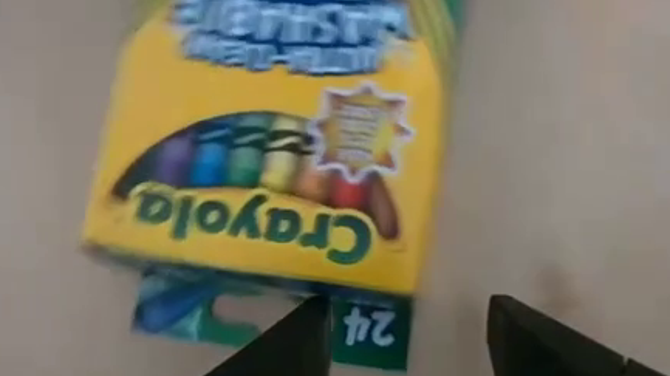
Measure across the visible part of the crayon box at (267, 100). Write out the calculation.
Physical size ~ 7.2 cm
Edges: (118, 79), (442, 126)
Size in pixels = sqrt((442 - 118)**2 + (126 - 79)**2) = 327 px
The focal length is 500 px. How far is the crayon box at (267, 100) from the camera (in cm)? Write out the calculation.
Distance = focal length * physical size / size in pixels = 500 * 7.2 / 327 = 11.0 cm
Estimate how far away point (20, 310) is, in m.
0.13
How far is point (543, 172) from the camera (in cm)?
13.1
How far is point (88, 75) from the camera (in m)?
0.14
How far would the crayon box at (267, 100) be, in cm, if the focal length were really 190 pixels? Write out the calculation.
Distance = focal length * physical size / size in pixels = 190 * 7.2 / 327 = 4.2 cm
